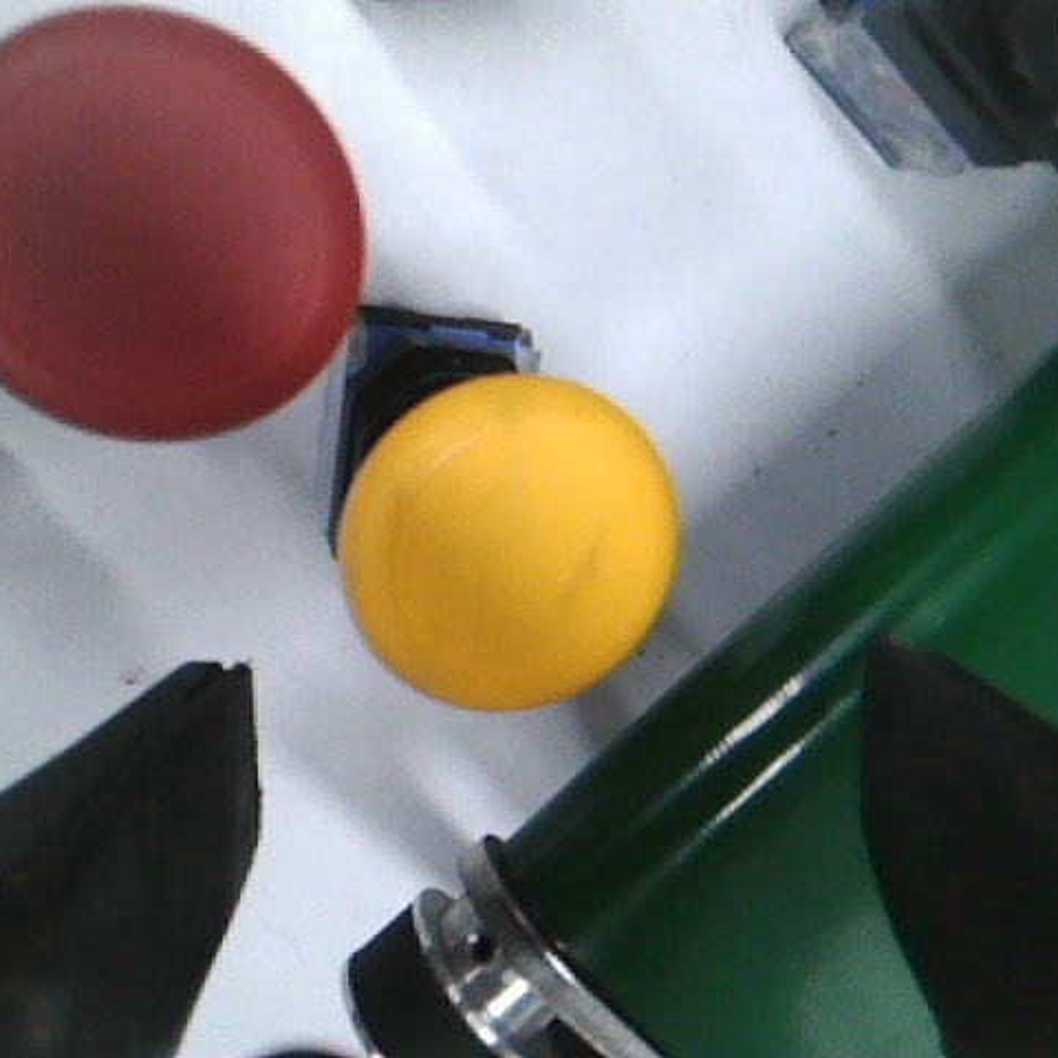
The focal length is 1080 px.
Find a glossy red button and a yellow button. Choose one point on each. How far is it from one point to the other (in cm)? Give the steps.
Glossy red button: pixel (139, 214), depth ≈ 9.5 cm
Yellow button: pixel (510, 530), depth ≈ 11.5 cm
Difference in the image plane ≈ 4.2 cm
Depth difference = 11.5 - 9.5 = 2.0 cm
Total distance = √(difference in the image plane² + depth difference²) = √(4.2² + 2.0²) = 4.7 cm
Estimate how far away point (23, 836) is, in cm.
7.5
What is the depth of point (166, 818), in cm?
9.3
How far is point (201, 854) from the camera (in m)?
0.10
